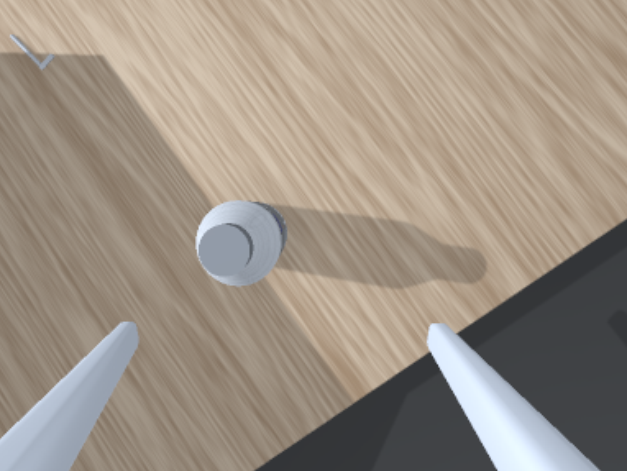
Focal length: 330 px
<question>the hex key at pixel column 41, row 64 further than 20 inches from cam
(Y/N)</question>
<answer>N</answer>
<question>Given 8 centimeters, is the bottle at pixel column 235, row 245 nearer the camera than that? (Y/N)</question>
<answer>N</answer>
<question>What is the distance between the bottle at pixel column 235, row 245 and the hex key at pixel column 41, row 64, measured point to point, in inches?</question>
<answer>11.9</answer>
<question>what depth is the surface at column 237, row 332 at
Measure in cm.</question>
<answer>31.7</answer>
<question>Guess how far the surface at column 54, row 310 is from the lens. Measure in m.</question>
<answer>0.311</answer>
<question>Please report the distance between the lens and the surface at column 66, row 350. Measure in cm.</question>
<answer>31.5</answer>
